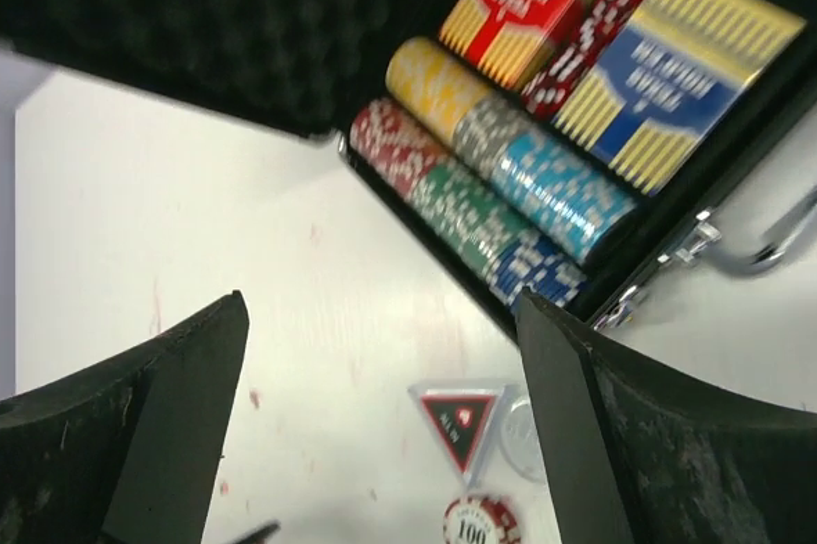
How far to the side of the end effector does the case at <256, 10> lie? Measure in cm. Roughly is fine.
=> 7 cm left
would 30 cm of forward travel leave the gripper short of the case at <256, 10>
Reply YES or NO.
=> NO
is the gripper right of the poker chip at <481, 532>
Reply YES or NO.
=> NO
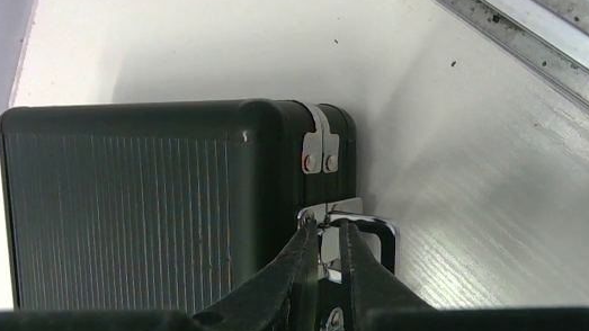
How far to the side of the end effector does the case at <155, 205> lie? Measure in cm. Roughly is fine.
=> 7 cm left
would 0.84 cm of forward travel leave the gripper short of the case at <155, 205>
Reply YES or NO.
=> YES
